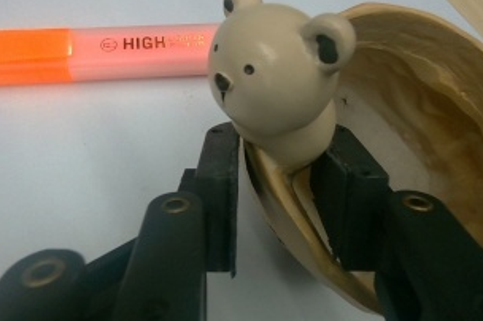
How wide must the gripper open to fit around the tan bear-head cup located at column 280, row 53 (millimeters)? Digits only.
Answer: 26
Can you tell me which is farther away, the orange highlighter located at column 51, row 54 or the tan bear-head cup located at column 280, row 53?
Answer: orange highlighter
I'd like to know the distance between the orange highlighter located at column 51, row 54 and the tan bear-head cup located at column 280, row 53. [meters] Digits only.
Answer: 0.122
